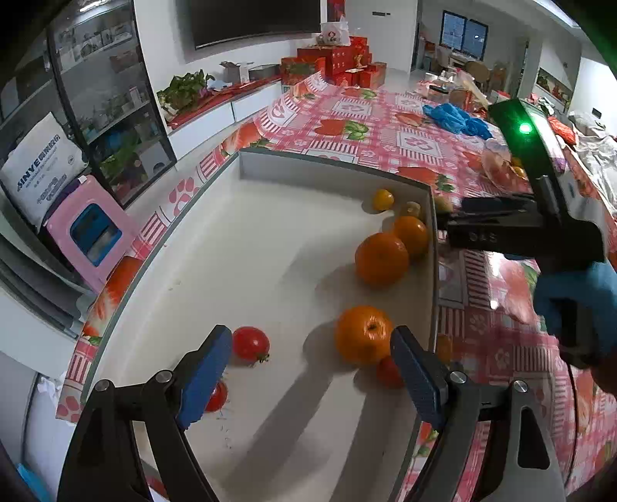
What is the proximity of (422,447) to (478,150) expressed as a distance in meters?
0.483

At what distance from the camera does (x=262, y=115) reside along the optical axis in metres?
0.309

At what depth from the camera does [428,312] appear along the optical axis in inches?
5.67

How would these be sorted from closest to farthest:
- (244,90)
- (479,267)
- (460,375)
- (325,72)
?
1. (460,375)
2. (479,267)
3. (244,90)
4. (325,72)

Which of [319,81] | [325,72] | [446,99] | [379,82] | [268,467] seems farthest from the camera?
[379,82]

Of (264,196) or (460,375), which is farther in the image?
(264,196)

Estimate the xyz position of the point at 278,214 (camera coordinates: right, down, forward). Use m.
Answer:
(-0.032, -0.048, 0.228)

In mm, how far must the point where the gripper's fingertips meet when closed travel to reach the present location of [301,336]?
34

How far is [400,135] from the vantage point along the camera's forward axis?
1.121 ft

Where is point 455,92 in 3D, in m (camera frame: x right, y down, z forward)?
(0.664, -0.791, 0.728)

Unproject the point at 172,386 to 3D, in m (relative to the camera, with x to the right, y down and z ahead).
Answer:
(-0.048, 0.042, 0.064)

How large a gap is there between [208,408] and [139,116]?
4.774ft

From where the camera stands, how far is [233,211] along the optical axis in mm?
232

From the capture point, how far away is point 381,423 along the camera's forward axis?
0.125 m

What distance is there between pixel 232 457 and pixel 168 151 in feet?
5.067

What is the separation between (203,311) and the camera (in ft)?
0.558

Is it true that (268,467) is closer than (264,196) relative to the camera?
Yes

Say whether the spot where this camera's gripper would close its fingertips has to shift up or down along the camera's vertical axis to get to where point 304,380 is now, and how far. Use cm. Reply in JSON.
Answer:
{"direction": "down", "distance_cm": 4.1}

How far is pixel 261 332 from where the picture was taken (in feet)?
0.476

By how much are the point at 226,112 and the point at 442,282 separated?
1.757 metres

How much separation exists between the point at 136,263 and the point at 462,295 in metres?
0.288

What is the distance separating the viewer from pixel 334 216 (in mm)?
225

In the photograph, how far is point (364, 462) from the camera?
0.110 meters

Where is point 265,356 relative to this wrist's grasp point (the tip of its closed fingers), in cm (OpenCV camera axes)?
(-2.8, 2.3, 1.0)

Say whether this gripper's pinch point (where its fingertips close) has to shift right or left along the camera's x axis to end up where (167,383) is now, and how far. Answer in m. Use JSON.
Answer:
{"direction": "left", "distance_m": 0.050}

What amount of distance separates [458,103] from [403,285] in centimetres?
110.4

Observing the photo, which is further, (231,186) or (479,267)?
(231,186)
